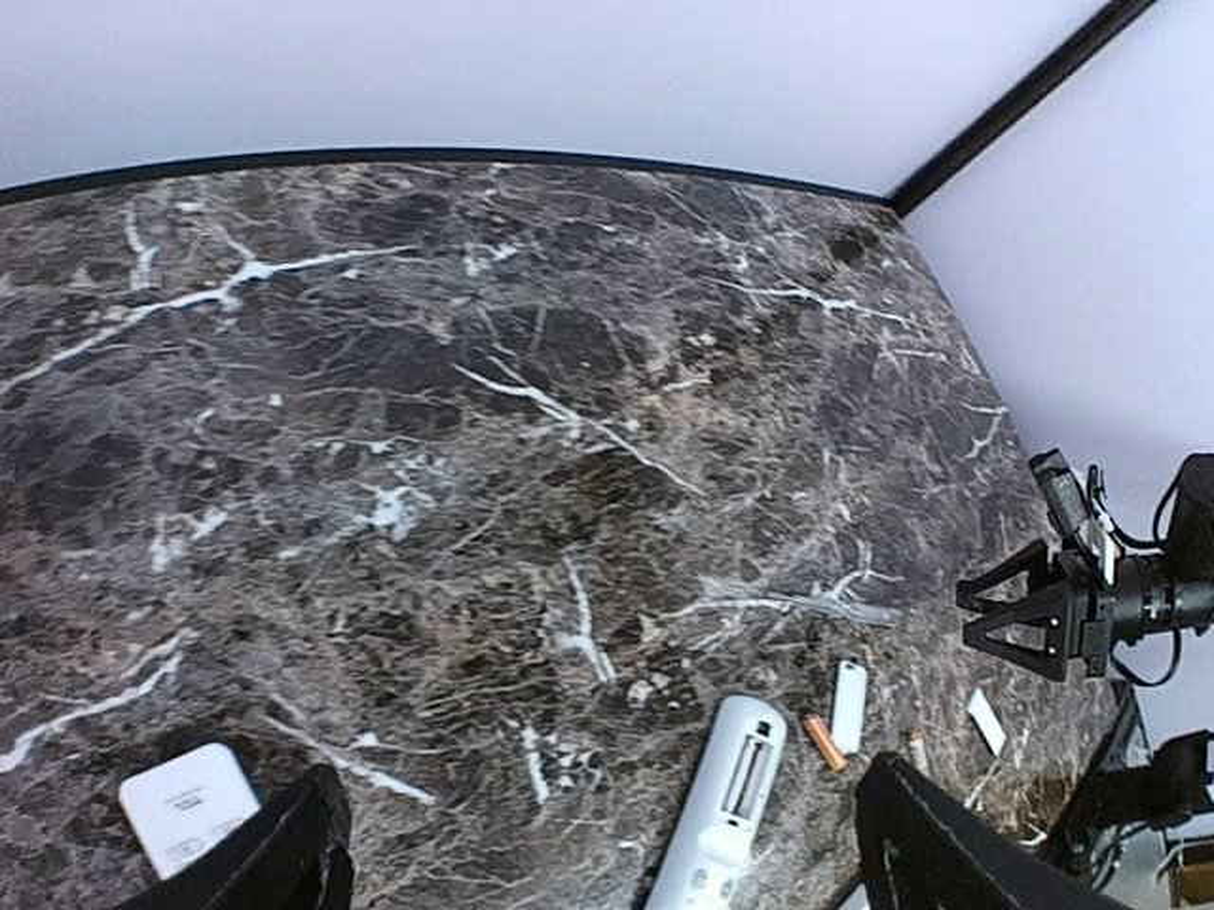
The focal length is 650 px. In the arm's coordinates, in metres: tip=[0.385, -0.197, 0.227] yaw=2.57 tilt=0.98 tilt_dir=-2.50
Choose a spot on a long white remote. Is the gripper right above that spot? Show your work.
Long white remote: at (706, 857)
Where the gripper would land: (385, 773)
Offset right in the picture ~ 0.158 m
Offset up in the picture ~ -0.044 m
Picture right, in the arm's axes = (cos(yaw), sin(yaw)) = (cos(2.57), sin(2.57)) = (-0.841, 0.541)
Picture up, in the arm's axes = (-sin(yaw), cos(yaw)) = (-0.541, -0.841)
Move = offset right * picture right + offset up * picture up = 0.158 * (-0.841, 0.541) + (-0.044) * (-0.541, -0.841) = (-0.109, 0.122) m
Target = tip + move = (0.385, -0.197) + (-0.109, 0.122) = (0.276, -0.075) m
Distance to move = sqrt((-0.109)**2 + 0.122**2) = 0.164 m
Lined up (within 0.02 m)? 0.164 >= 0.02, so no
